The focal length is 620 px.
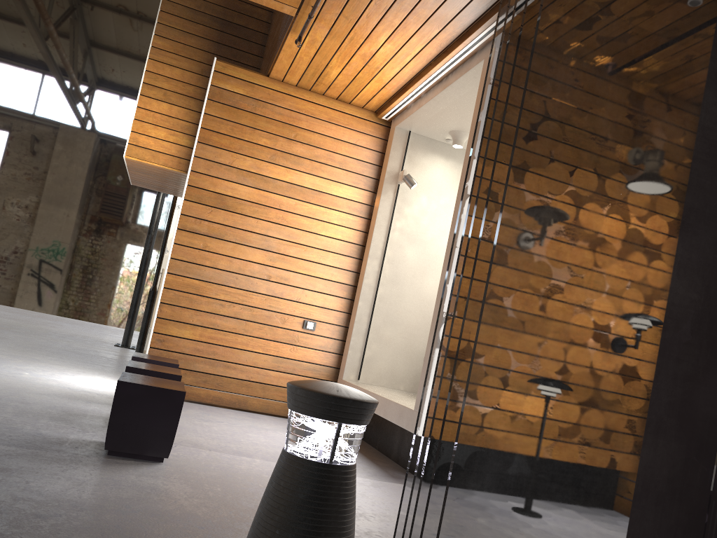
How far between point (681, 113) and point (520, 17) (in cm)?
47

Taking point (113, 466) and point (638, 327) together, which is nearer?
point (638, 327)

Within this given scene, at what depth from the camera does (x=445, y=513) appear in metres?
1.35

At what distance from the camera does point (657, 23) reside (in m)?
1.53

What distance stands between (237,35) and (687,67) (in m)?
6.15

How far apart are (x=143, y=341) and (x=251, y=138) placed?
4.07 metres

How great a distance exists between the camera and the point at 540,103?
56.4 inches

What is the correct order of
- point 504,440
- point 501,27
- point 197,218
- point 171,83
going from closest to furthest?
point 504,440, point 501,27, point 197,218, point 171,83

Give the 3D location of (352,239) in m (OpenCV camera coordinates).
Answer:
(-0.06, -0.59, 5.98)

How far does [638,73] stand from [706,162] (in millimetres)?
293

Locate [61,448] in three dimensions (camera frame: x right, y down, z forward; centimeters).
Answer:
(-149, 75, 312)

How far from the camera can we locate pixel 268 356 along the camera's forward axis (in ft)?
18.8

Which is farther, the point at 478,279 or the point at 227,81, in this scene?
the point at 227,81

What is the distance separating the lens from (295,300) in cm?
581

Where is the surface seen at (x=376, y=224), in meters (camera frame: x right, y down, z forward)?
(0.17, -0.71, 5.86)

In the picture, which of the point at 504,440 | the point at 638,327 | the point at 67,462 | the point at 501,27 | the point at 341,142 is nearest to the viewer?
the point at 504,440

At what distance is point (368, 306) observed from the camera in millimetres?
5839

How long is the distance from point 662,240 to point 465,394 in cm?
64

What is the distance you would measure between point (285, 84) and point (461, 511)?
5156 millimetres

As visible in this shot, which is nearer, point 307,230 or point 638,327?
point 638,327

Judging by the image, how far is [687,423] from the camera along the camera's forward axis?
1.56 m

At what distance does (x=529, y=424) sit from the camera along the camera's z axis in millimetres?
1420

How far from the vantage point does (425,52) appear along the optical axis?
15.3 feet
